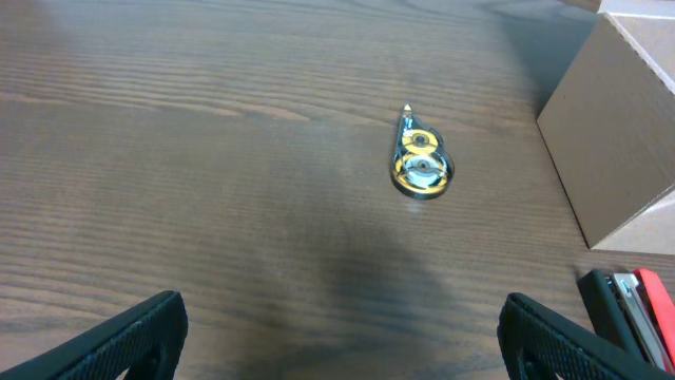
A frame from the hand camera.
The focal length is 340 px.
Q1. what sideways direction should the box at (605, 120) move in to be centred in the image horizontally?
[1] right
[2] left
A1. 2

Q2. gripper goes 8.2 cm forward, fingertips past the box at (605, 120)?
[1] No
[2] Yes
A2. 1

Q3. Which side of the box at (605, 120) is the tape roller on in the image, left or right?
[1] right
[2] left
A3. 2

